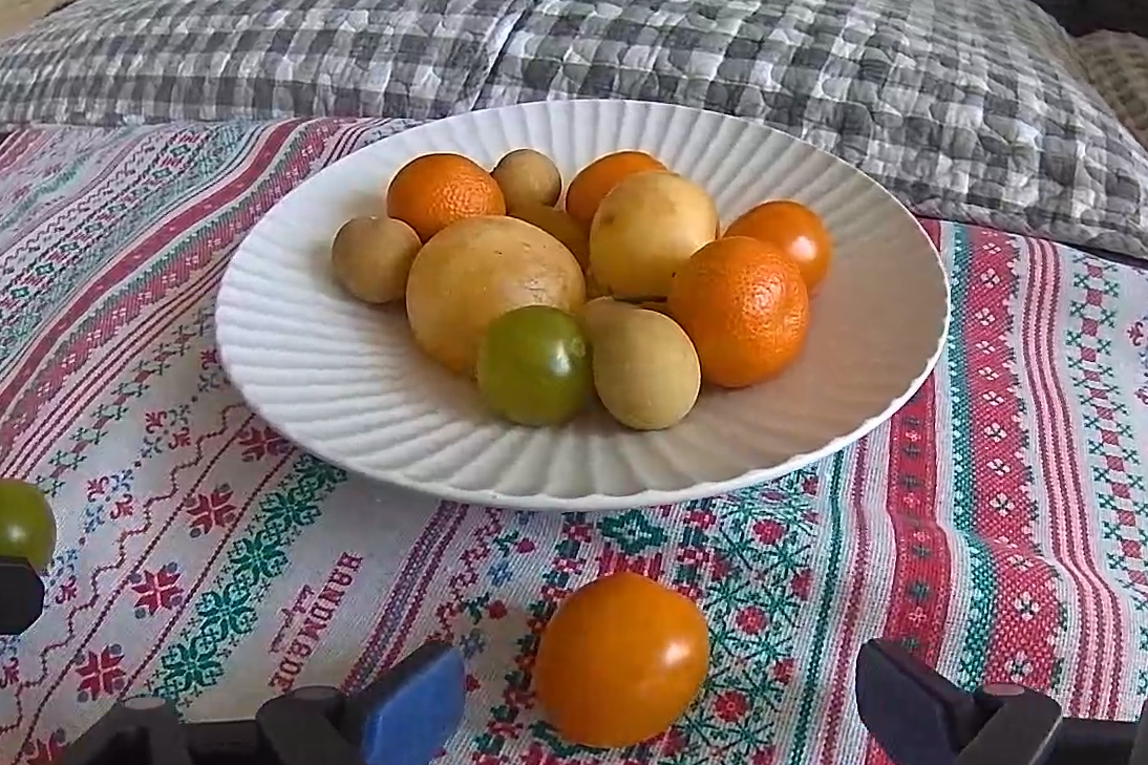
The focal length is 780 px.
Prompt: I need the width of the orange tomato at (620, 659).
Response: approx. 3.2 cm

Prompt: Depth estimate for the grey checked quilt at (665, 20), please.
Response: approx. 34.1 cm

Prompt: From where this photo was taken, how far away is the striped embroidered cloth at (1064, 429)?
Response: approx. 22.1 cm

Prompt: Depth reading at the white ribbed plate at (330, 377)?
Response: approx. 18.6 cm

